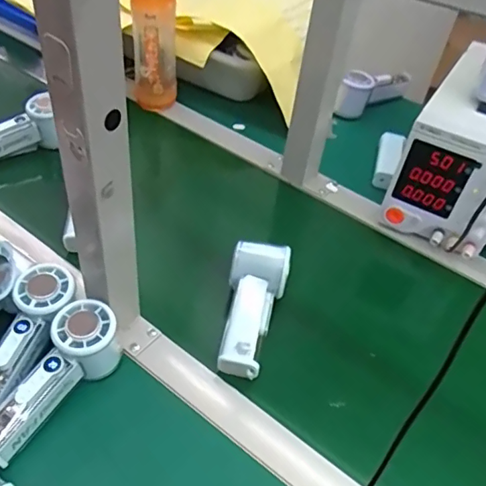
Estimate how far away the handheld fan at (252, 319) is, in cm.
53.7
